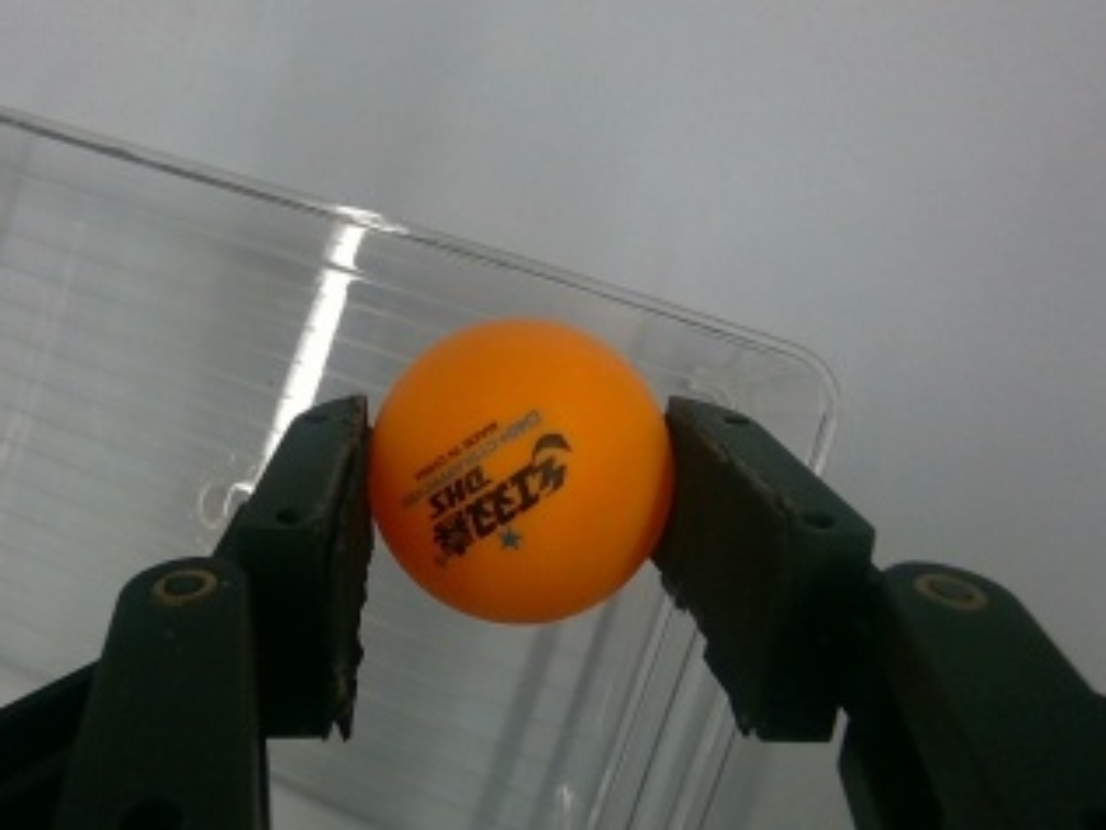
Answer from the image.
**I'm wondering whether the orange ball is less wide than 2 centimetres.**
No.

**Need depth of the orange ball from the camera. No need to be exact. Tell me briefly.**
The camera sees the orange ball at a depth of 8 centimetres.

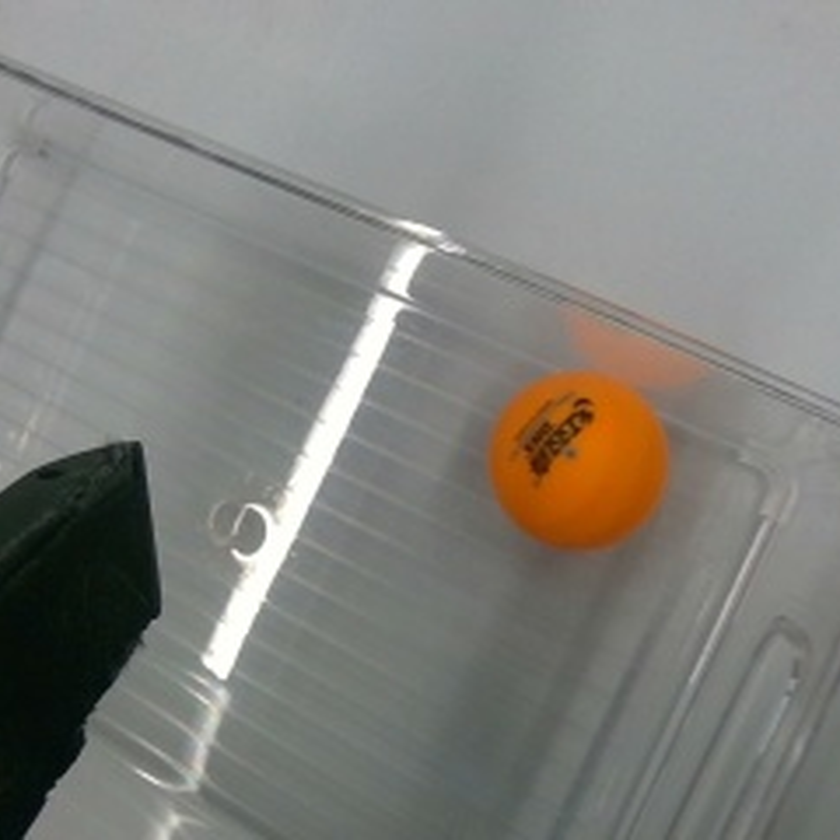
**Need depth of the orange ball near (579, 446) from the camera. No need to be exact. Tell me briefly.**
The camera sees the orange ball near (579, 446) at a depth of 16 centimetres.

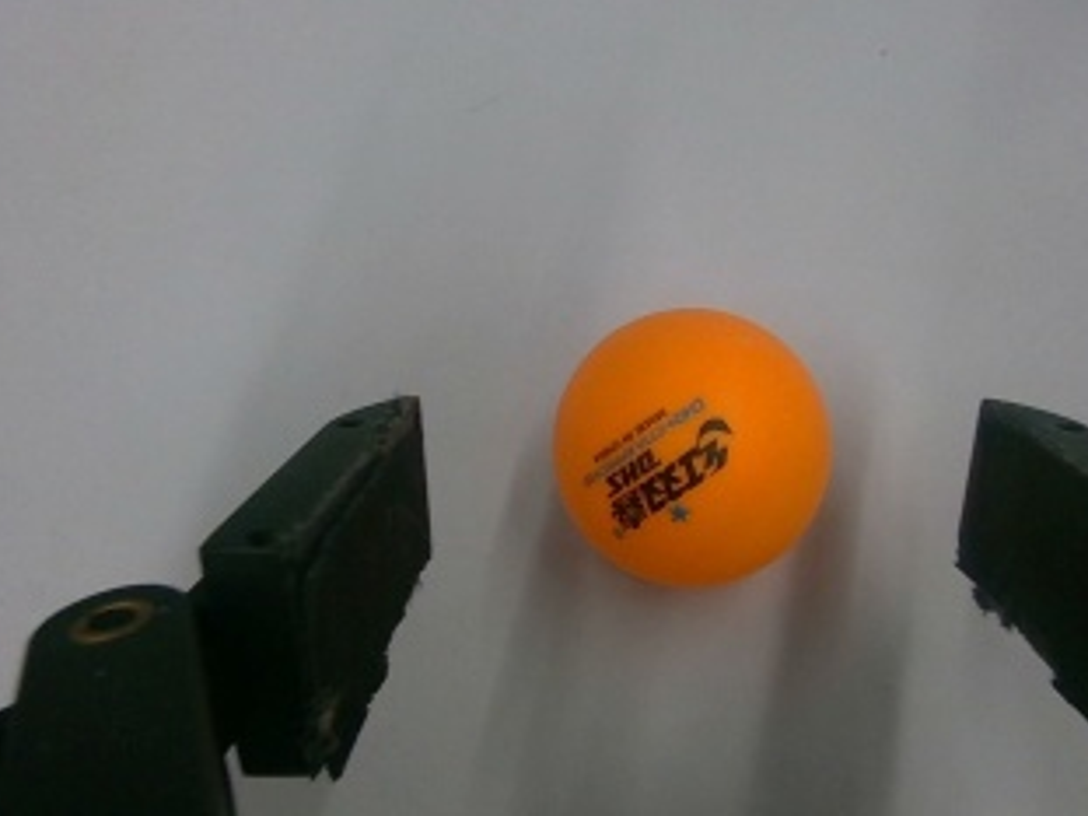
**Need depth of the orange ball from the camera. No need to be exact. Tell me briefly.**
The camera sees the orange ball at a depth of 10 centimetres.

